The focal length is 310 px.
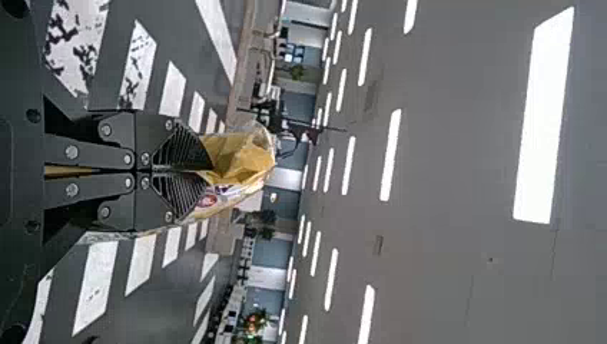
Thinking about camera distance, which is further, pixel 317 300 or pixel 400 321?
pixel 317 300

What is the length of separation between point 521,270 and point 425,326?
47.37 inches

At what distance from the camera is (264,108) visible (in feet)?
27.612

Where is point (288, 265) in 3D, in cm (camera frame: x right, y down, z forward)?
(-70.1, 439.1, 1428.8)

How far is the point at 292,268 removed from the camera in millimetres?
13366

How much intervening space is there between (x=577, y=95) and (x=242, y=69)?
18.879 feet

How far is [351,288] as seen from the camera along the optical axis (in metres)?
4.998

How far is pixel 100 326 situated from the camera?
97.30 inches

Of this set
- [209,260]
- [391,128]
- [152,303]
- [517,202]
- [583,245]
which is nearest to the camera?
[583,245]

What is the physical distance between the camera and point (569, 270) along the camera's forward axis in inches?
60.17

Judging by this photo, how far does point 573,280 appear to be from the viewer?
1.500 metres

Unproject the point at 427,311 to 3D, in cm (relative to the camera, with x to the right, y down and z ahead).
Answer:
(108.1, 123.7, 269.9)

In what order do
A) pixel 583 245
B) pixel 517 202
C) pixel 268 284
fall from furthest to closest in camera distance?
pixel 268 284
pixel 517 202
pixel 583 245

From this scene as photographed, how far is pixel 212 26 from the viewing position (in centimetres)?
416.3

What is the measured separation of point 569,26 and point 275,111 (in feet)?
25.979

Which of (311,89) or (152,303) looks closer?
(152,303)

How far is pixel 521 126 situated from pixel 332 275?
505.6cm

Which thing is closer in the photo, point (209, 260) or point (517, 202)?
point (517, 202)

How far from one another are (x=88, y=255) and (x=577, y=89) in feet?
10.367

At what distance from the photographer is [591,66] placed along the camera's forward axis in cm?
158.9

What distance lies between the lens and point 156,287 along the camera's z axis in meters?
3.685

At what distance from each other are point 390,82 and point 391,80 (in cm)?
4.5

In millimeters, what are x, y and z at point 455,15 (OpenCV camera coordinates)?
(1565, -1599, 3164)
